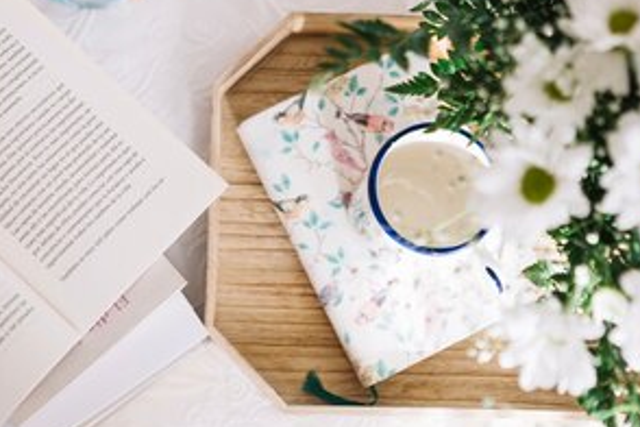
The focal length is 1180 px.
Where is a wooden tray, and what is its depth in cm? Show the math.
Location: (275, 275)
Edges: (218, 83), (384, 406)
Apparent size = √((384 − 218)² + (406 − 83)²) = 363 px
Physical size ≈ 23.7 cm
Depth = focal length × physical size / apparent size = 1180 × 23.7 / 363 = 77.0 cm
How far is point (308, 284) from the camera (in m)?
0.769
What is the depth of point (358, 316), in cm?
74.8
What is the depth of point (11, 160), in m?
0.748
